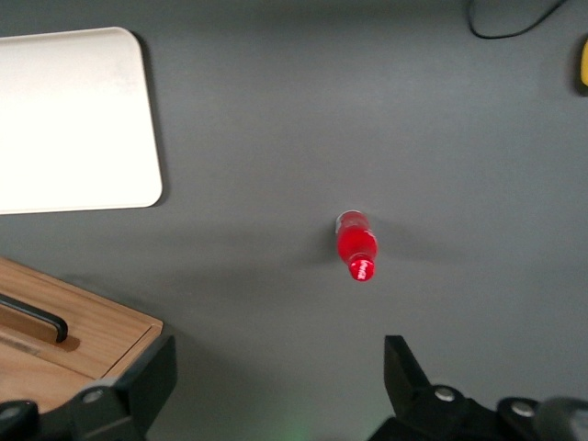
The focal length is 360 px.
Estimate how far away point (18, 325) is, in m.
0.51
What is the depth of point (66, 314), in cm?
56.6
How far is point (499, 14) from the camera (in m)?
0.48
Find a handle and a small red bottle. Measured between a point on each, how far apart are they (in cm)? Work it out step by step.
Handle: pixel (16, 305), depth: about 50.4 cm
Small red bottle: pixel (356, 239), depth: about 43.9 cm
Gap across the image: about 48.6 cm
Depth gap = 50.4 - 43.9 = 6.5 cm
Distance = sqrt(gap across the image^2 + depth gap^2) = sqrt(48.6^2 + 6.5^2) = 49.0 cm
